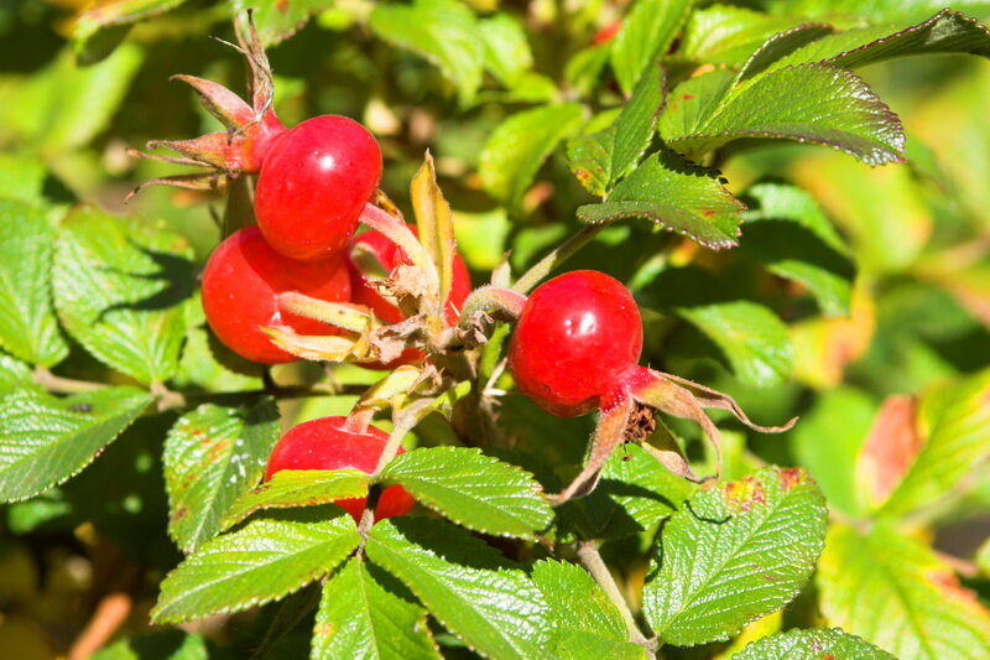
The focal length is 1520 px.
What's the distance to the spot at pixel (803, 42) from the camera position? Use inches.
10.2 inches
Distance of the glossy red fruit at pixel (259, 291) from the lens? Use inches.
10.0 inches
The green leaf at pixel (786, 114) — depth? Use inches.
9.2 inches
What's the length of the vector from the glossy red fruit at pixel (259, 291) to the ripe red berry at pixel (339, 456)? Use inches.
1.3 inches
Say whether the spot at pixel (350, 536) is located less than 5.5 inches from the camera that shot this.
no
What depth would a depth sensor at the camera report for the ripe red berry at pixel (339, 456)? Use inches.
9.5 inches
